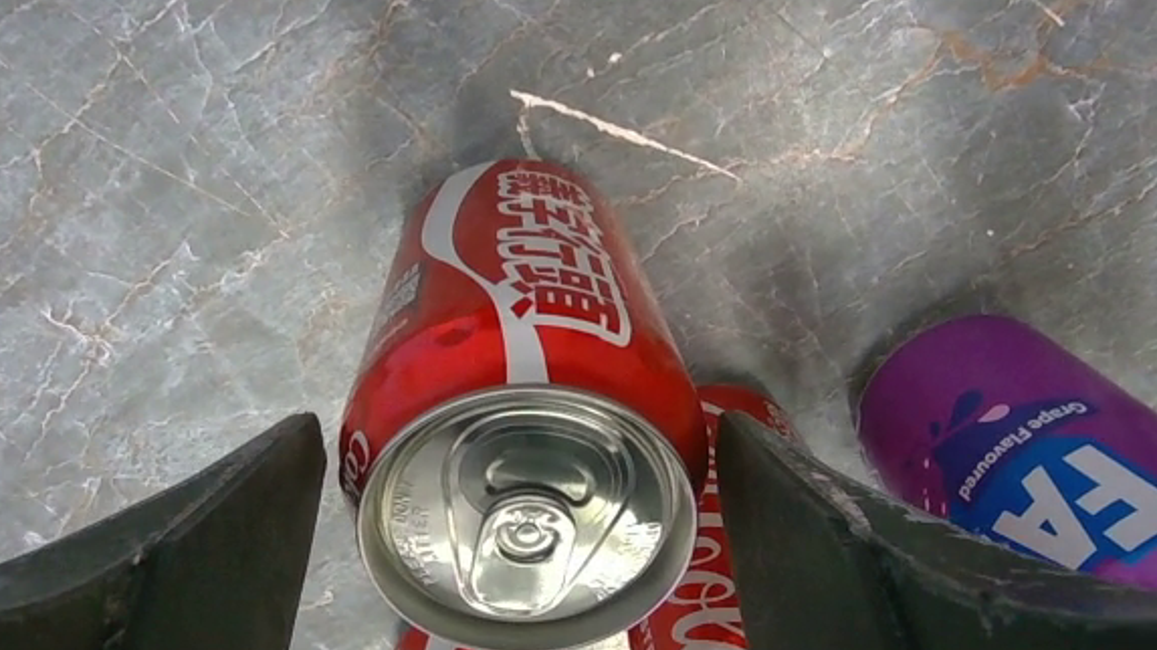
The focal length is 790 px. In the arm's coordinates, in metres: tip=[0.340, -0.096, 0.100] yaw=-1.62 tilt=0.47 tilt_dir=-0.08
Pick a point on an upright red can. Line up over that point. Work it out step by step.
Upright red can: pixel (526, 426)
Spot straight below the gripper: (514, 425)
Offset right in the image ≈ 0.002 m
Offset up in the image ≈ 0.016 m
Image right, in the arm's axes = (cos(yaw), sin(yaw)) = (cos(-1.62), sin(-1.62)) = (-0.049, -0.999)
Image up, in the arm's axes = (-sin(yaw), cos(yaw)) = (0.999, -0.049)
Move = offset right × image right + offset up × image up = 0.002 × (-0.049, -0.999) + 0.016 × (0.999, -0.049) = (0.016, -0.003) m
Goal = tip + move = (0.340, -0.096) + (0.016, -0.003) = (0.356, -0.099) m
Distance to move = √(0.016² + (-0.003)²) = 0.016 m
Lined up to begin with (within 0.02 m)? 0.016 < 0.02, so yes
